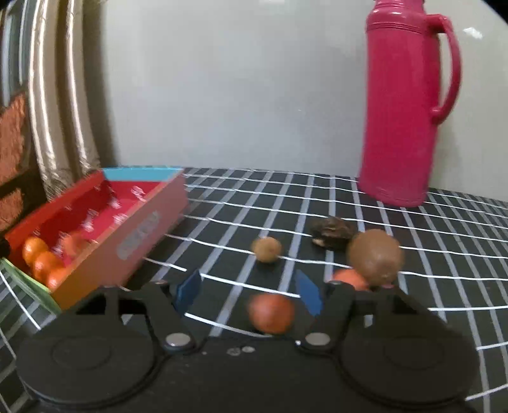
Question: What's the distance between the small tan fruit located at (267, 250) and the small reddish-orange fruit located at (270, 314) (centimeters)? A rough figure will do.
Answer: 8 cm

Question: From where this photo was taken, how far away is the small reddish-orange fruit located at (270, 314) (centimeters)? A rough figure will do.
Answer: 15 cm

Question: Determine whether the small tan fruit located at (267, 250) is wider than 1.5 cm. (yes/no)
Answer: Yes

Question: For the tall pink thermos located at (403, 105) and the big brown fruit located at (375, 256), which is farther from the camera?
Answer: The tall pink thermos

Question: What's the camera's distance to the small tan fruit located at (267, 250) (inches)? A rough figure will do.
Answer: 9 in

